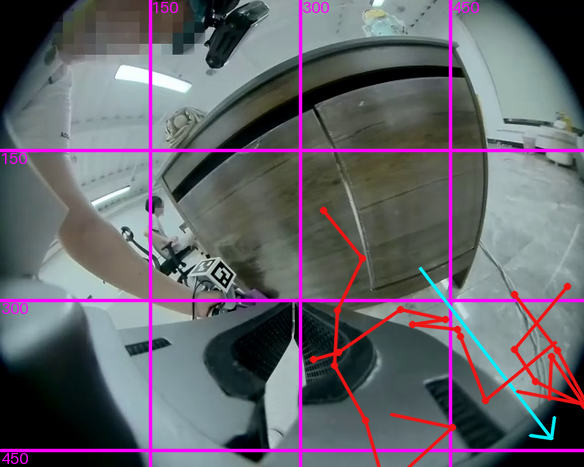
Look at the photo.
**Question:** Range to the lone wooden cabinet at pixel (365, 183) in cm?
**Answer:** Estimated at 22.3 cm.

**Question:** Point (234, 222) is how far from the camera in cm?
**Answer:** 29.3 cm or so.

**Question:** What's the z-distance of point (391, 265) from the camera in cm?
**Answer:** 30.0 cm or so.

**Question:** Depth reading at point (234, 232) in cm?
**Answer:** Roughly 30.7 cm.

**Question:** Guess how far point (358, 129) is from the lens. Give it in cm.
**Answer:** I'd estimate 18.1 cm.

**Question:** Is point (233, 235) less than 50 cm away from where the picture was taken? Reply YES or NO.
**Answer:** YES

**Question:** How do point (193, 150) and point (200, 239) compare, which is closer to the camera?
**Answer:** Point (193, 150) is in front.

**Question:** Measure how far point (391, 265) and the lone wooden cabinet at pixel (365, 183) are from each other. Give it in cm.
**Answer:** About 22.0 cm.

